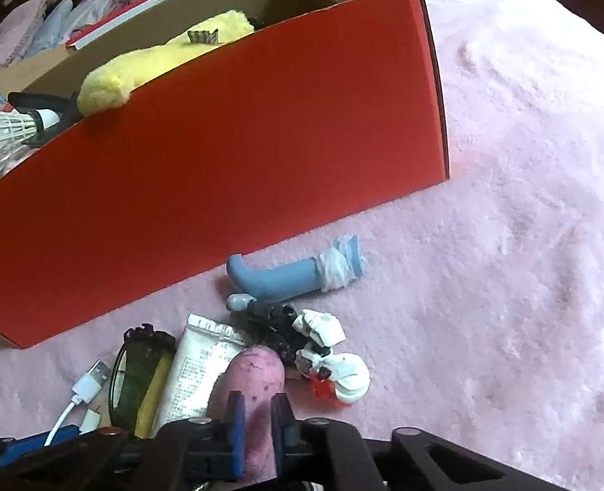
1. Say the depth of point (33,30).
129.3 cm.
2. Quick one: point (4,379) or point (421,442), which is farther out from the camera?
Point (4,379).
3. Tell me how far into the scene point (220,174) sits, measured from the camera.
20.2 cm.
